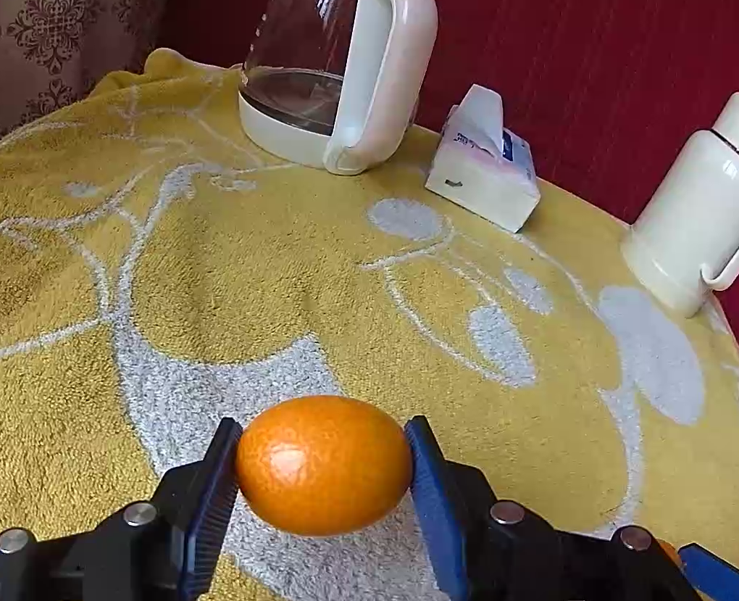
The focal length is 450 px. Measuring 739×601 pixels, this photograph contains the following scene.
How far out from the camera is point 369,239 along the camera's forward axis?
27.5cm

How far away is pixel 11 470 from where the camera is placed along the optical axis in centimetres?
11.0

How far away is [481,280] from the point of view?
28.3cm

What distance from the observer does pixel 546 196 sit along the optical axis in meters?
0.451

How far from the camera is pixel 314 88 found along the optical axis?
303 mm

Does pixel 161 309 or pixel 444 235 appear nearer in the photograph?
pixel 161 309

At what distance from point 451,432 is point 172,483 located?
0.463ft

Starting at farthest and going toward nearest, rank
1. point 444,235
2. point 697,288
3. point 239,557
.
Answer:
point 697,288 > point 444,235 > point 239,557

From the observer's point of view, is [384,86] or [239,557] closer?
[239,557]

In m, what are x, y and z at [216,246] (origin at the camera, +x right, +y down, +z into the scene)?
(-0.081, -0.029, 0.228)

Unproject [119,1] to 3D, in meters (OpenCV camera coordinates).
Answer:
(-0.398, -0.508, 0.534)

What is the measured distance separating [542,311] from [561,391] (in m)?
0.062

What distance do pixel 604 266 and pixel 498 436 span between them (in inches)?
10.65

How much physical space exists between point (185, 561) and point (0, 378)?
134mm

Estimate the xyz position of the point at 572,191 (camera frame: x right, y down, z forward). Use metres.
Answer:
(0.446, -0.237, 0.885)

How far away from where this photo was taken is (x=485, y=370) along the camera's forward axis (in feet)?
0.767

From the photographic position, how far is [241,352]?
0.624 ft

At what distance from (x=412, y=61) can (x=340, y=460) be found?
0.230m

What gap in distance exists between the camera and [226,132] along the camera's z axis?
1.099ft

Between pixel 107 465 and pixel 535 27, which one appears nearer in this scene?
pixel 107 465

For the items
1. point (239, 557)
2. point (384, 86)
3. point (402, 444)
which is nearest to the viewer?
point (402, 444)

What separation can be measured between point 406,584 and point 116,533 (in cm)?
11.5

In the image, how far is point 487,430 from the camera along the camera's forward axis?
0.205m
